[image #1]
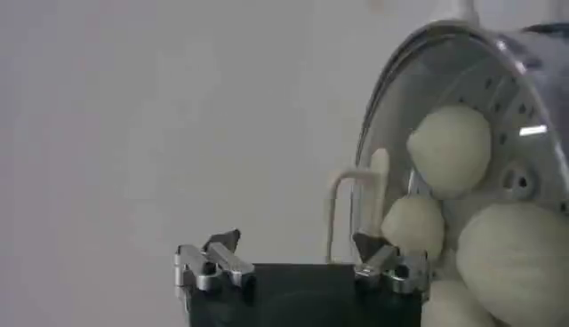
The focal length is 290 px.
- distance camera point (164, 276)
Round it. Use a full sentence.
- Looking through the camera, point (164, 276) is about 0.56 m away.
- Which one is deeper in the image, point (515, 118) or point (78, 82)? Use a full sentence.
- Of the pair point (78, 82) and point (515, 118), the one farther out is point (78, 82).
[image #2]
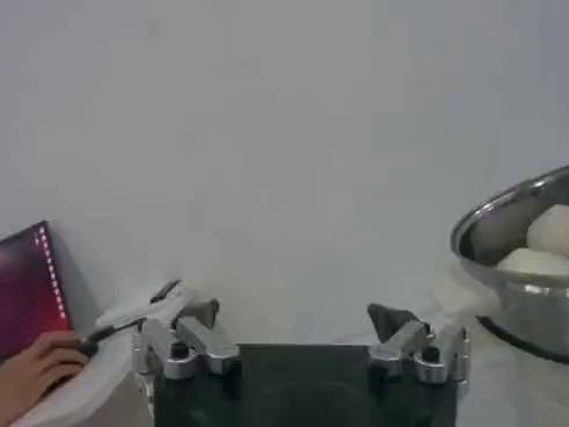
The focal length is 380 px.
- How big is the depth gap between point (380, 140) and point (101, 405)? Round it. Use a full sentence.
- Along the optical axis, point (380, 140) is offset behind point (101, 405) by 0.17 m.
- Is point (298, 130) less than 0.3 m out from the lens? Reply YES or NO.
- NO.
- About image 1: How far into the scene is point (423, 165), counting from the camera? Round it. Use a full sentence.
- Point (423, 165) sits 0.26 m from the camera.
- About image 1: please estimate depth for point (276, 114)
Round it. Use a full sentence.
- The scene depth at point (276, 114) is 0.57 m.
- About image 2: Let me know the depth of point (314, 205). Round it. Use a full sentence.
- Point (314, 205) lies at roughly 0.70 m from the camera.
